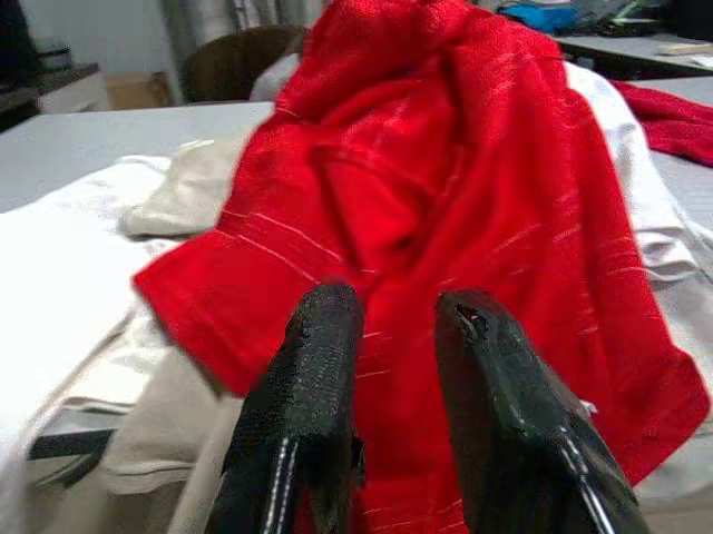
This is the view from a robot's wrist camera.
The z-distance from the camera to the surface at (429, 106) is 24.2 cm.
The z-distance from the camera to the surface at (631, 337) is 19.5 cm.
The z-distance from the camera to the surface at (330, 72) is 26.9 cm.
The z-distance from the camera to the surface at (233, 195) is 27.2 cm.
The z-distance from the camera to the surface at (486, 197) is 20.3 cm.
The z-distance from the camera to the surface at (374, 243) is 19.3 cm.
